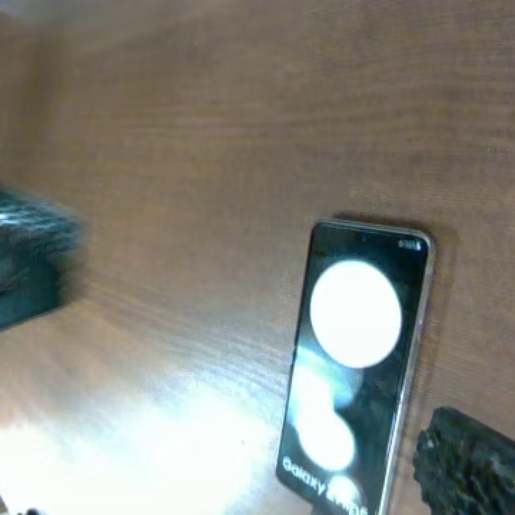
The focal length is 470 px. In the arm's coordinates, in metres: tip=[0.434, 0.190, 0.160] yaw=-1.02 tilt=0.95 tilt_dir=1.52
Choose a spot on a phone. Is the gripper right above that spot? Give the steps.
Phone: at (369, 259)
Where the gripper would land: (495, 348)
Offset right in the image ≈ -0.057 m
Offset up in the image ≈ 0.040 m
Image right, in the arm's axes = (cos(yaw), sin(yaw)) = (cos(-1.02), sin(-1.02)) = (0.523, -0.852)
Image up, in the arm's axes = (-sin(yaw), cos(yaw)) = (0.852, 0.523)
Move = offset right × image right + offset up × image up = -0.057 × (0.523, -0.852) + 0.040 × (0.852, 0.523) = (0.004, 0.069) m
Target = tip + move = (0.434, 0.190) + (0.004, 0.069) = (0.438, 0.259) m
Length of the move = √(0.004² + 0.069²) = 0.069 m
Lined up (within 0.02 m)? 0.069 ≥ 0.02, so no
